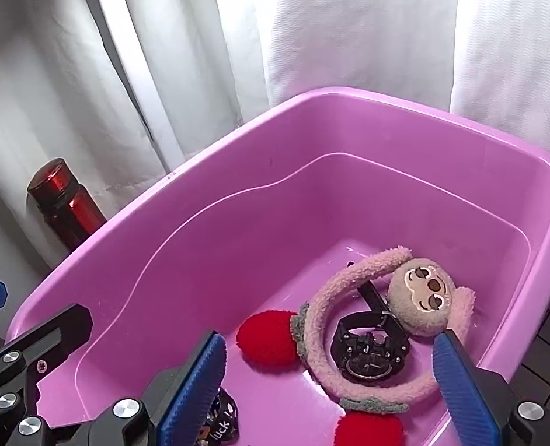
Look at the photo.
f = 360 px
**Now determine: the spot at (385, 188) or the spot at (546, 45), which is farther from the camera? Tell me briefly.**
The spot at (385, 188), it's more distant.

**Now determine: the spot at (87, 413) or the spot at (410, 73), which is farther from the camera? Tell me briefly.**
The spot at (410, 73), it's more distant.

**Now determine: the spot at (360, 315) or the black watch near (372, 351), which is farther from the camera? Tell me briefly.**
The spot at (360, 315), it's more distant.

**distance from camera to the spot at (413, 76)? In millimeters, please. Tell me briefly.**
It's 301 mm away.

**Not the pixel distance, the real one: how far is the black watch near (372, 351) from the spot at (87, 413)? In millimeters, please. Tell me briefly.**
Roughly 232 mm.

